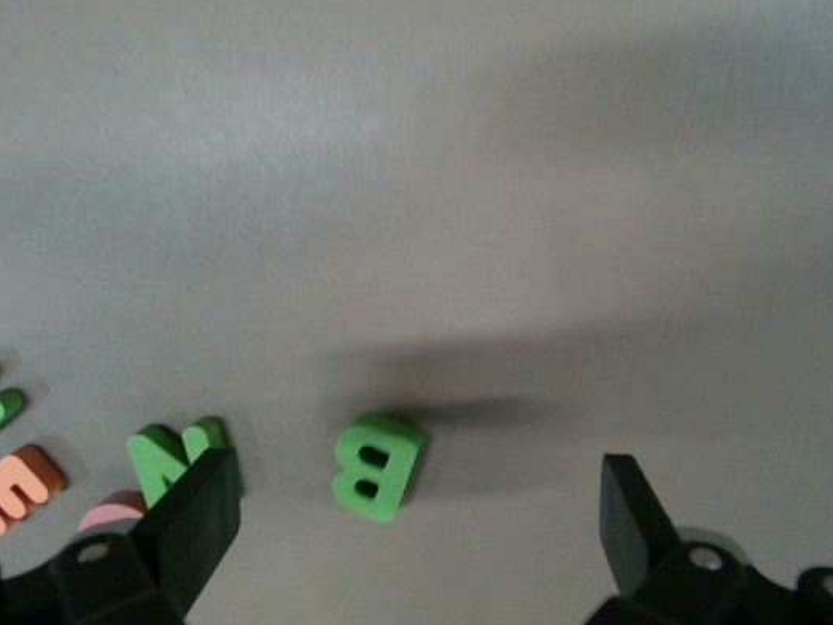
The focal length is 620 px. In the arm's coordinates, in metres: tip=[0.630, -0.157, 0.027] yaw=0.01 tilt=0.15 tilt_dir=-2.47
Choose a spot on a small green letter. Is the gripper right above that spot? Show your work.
Small green letter: pixel (379, 449)
Where the gripper would land: (439, 426)
Offset right in the image ≈ -0.020 m
Offset up in the image ≈ -0.008 m
Image right, in the arm's axes = (cos(yaw), sin(yaw)) = (cos(0.01), sin(0.01)) = (1.000, 0.010)
Image up, in the arm's axes = (-sin(yaw), cos(yaw)) = (-0.010, 1.000)
Move = offset right · image right + offset up · image up = -0.020 · (1.000, 0.010) + (-0.008) · (-0.010, 1.000) = (-0.020, -0.008) m
New position = tip + move = (0.630, -0.157) + (-0.020, -0.008) = (0.610, -0.165) m
Distance to move = √((-0.020)² + (-0.008)²) = 0.022 m
Lined up (within 0.02 m)? 0.022 ≥ 0.02, so no
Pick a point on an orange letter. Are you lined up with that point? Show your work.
Orange letter: pixel (26, 477)
Where the gripper would land: (439, 426)
Offset right in the image ≈ -0.144 m
Offset up in the image ≈ -0.022 m
Image right, in the arm's axes = (cos(yaw), sin(yaw)) = (cos(0.01), sin(0.01)) = (1.000, 0.010)
Image up, in the arm's axes = (-sin(yaw), cos(yaw)) = (-0.010, 1.000)
Move = offset right · image right + offset up · image up = -0.144 · (1.000, 0.010) + (-0.022) · (-0.010, 1.000) = (-0.144, -0.023) m
New position = tip + move = (0.630, -0.157) + (-0.144, -0.023) = (0.486, -0.180) m
Distance to move = √((-0.144)² + (-0.023)²) = 0.146 m
Lined up (within 0.02 m)? 0.146 ≥ 0.02, so no
